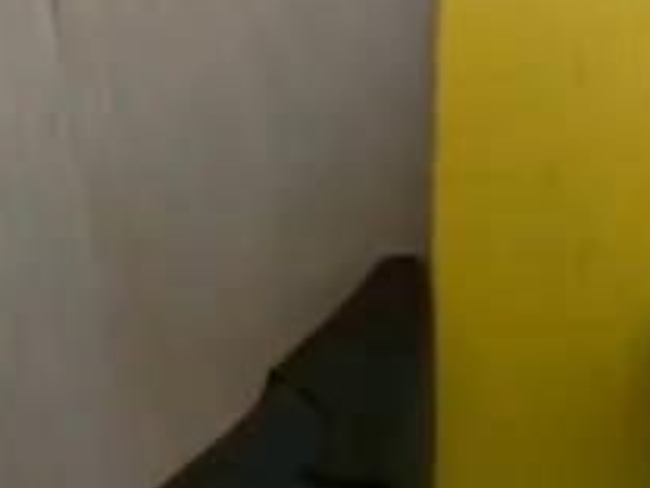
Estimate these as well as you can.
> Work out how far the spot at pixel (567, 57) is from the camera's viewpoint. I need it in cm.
8.6
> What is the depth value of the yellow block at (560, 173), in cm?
8.7
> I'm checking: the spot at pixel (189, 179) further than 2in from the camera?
Yes.
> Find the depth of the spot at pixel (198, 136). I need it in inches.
4.4
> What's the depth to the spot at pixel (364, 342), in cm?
8.6
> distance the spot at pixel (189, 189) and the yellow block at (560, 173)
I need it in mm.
43
